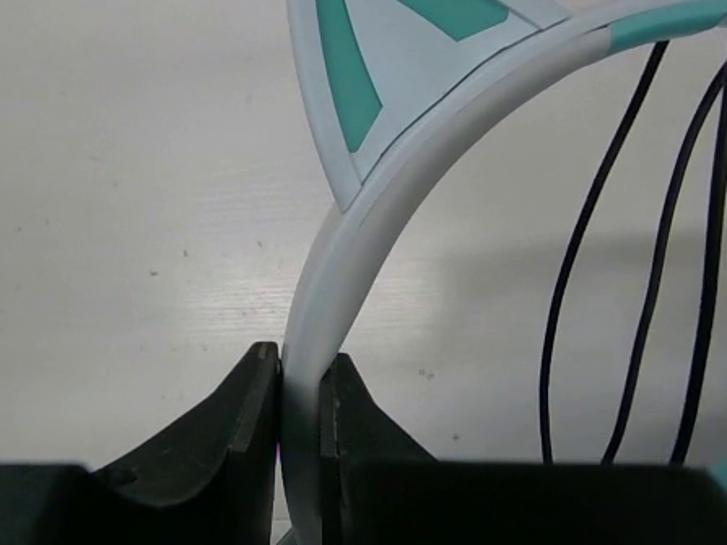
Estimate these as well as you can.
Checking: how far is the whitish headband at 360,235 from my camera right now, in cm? 12 cm
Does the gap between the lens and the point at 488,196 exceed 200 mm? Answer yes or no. Yes
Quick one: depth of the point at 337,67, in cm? 12 cm
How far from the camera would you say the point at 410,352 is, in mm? 386 mm
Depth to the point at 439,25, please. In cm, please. 12 cm
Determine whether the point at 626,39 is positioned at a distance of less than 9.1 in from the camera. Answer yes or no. Yes
